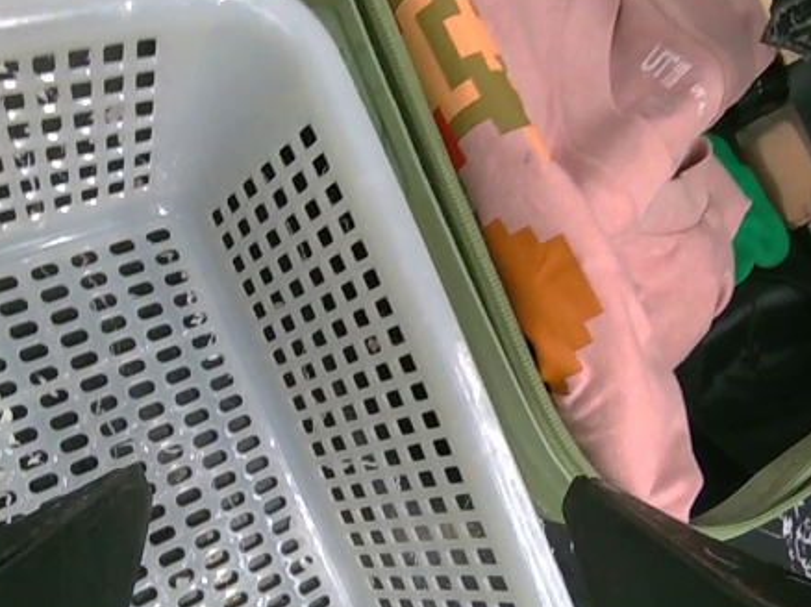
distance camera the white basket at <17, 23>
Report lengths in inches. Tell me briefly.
7.5 in.
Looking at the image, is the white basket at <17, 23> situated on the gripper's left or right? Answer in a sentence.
It's left for the white basket at <17, 23>.
